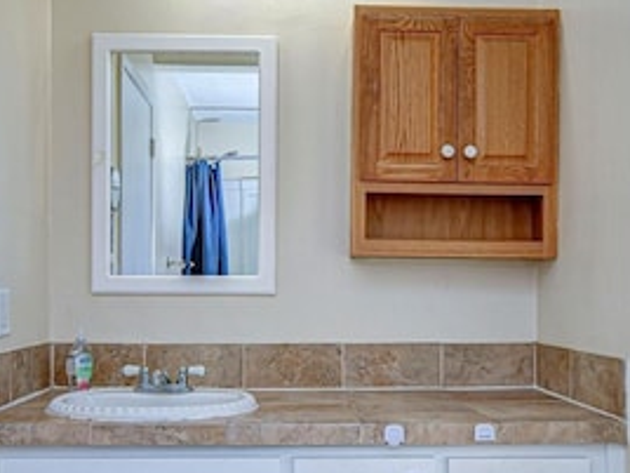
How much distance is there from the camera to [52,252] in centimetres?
227

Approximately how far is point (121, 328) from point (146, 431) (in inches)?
25.0

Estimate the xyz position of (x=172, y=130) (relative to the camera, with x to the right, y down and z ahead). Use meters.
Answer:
(-0.44, -0.32, 2.27)

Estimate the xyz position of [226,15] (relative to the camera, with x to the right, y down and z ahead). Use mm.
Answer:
(-273, -688, 2310)

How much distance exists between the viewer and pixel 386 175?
2.14 meters

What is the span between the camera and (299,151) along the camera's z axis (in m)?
2.30

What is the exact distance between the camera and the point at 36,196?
85.6 inches

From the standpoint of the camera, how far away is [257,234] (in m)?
2.26

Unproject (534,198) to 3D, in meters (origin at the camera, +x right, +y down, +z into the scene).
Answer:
(0.68, -0.11, 2.23)

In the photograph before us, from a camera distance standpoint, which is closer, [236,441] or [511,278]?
[236,441]

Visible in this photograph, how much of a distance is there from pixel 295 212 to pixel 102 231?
601 mm

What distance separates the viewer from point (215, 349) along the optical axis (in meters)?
2.25

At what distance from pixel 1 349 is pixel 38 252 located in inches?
14.9

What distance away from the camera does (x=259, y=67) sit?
7.49ft

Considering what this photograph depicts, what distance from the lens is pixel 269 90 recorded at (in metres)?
2.27

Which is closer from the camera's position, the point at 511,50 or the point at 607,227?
the point at 607,227

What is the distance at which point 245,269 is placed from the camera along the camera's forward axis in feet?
7.44

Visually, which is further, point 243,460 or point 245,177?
point 245,177

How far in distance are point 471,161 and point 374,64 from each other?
400 millimetres

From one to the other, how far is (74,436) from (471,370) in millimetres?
1198

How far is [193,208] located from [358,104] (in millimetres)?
595
